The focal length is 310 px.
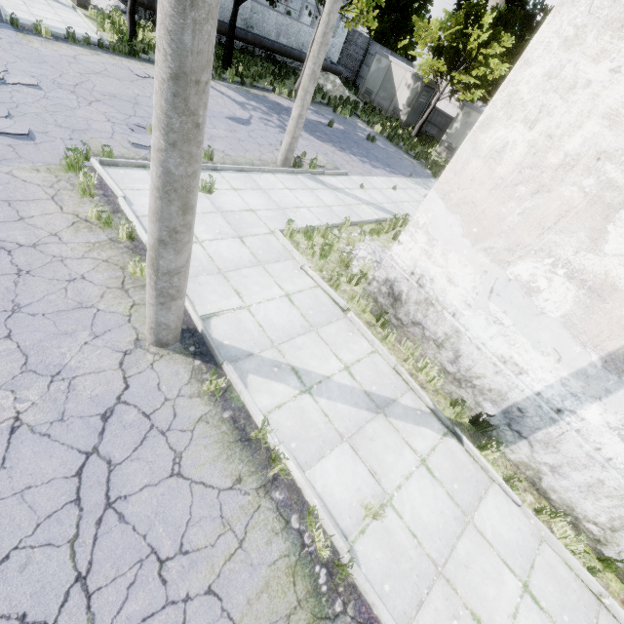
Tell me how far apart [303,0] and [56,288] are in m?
28.7

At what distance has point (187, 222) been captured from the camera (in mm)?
3455

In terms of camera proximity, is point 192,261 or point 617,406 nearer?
point 617,406

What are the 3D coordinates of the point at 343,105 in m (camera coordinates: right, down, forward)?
(2.17, -14.11, 21.34)

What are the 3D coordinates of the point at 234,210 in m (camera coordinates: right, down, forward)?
(-2.02, -2.66, 8.15)

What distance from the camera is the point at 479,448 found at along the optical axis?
576cm

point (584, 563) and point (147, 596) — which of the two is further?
point (584, 563)

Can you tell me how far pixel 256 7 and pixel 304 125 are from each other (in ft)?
42.9

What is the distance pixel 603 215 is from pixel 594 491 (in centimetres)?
430

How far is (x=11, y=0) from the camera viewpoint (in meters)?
12.2

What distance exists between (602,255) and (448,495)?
4136 millimetres

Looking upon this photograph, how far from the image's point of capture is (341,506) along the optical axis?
423 centimetres

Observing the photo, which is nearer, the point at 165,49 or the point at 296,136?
the point at 165,49

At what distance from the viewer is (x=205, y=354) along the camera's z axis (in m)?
5.02

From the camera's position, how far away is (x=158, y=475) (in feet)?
12.2

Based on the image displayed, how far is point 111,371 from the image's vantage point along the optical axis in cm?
431

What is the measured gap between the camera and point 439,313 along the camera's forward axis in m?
6.11

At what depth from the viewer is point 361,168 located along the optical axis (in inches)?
567

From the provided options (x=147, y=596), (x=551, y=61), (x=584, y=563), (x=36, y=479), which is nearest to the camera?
(x=147, y=596)

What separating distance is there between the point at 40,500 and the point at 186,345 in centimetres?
241

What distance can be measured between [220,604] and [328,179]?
1200 cm

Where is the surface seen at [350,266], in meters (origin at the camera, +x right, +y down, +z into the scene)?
(1.01, -1.19, 8.17)

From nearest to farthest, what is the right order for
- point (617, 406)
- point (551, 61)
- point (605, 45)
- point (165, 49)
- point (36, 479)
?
1. point (165, 49)
2. point (36, 479)
3. point (605, 45)
4. point (551, 61)
5. point (617, 406)
